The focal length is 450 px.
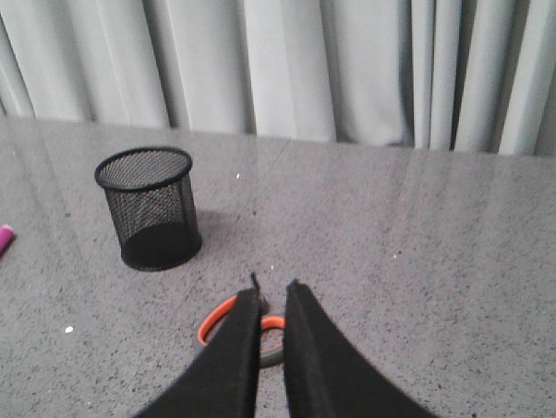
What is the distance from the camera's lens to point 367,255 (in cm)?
44.5

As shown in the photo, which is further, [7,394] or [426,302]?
[426,302]

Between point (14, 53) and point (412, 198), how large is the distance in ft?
2.292

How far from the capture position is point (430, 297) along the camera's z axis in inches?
15.51

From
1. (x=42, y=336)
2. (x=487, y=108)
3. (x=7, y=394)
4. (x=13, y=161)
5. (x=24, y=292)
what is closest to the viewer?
(x=7, y=394)

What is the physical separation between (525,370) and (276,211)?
0.287 m

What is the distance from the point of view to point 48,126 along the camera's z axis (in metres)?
0.795

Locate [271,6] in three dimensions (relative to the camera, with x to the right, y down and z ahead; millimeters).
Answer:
(-9, -275, 610)

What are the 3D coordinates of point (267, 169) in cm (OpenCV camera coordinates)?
(-1.5, -5.4, 61.6)

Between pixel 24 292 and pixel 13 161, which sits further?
pixel 13 161

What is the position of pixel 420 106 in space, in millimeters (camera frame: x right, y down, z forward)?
(202, -144, 640)

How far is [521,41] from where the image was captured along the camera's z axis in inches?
22.73

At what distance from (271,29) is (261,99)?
0.108 meters

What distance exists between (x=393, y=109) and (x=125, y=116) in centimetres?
45.1

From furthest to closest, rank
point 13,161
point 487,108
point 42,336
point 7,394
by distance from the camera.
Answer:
1. point 13,161
2. point 487,108
3. point 42,336
4. point 7,394

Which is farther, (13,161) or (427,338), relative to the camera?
(13,161)

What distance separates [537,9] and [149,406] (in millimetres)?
645

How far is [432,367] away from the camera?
0.333 meters

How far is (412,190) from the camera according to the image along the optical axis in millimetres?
549

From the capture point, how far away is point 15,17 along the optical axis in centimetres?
72.0

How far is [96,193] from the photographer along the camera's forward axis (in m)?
0.580

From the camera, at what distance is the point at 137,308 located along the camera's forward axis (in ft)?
1.307

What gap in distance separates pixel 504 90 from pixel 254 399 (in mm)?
646
